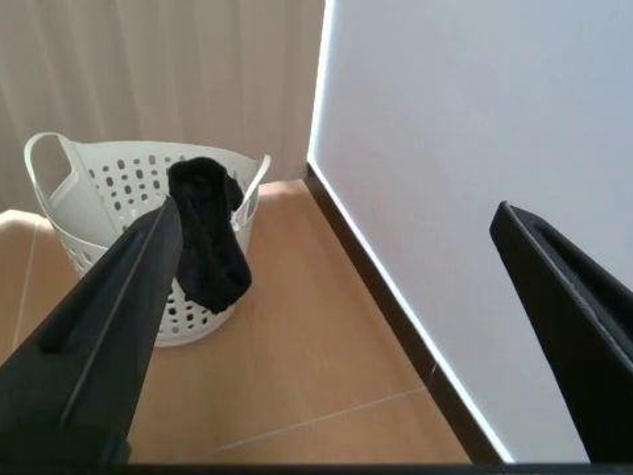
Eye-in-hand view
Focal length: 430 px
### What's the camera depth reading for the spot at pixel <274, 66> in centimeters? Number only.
114.6

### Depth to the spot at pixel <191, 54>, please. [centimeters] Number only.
104.9

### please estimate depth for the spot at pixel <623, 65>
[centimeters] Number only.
45.6

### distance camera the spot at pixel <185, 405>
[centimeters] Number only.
82.2

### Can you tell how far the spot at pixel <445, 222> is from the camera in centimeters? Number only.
78.0

